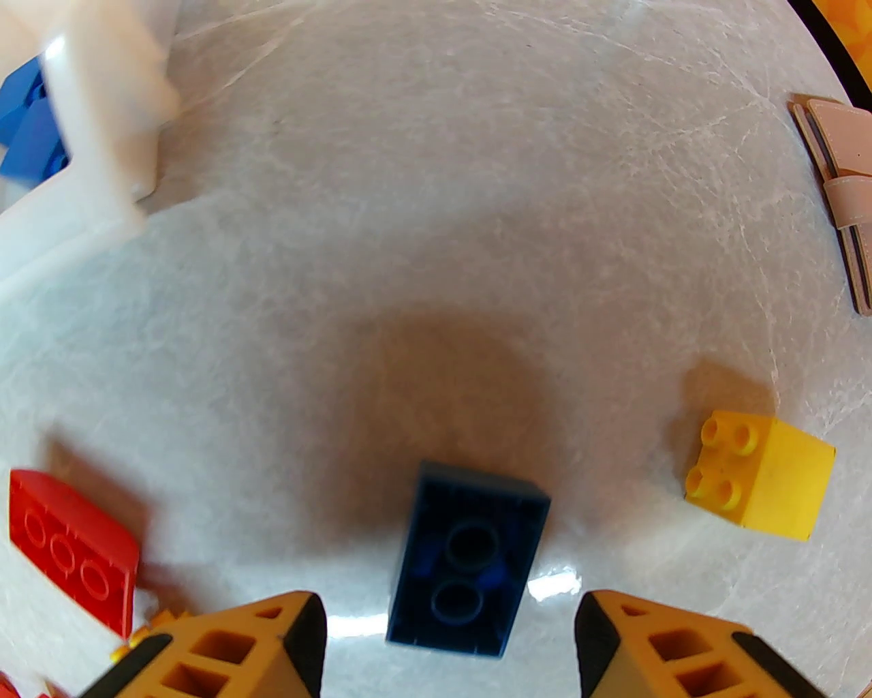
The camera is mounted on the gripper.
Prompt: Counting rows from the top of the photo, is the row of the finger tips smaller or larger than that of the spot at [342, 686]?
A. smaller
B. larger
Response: A.

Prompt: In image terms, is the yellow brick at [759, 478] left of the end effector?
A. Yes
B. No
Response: B.

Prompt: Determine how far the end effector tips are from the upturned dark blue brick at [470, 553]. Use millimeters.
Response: 16mm.

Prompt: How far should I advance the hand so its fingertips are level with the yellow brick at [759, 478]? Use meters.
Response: 0.017m.

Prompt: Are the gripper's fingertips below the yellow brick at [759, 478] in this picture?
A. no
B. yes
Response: B.

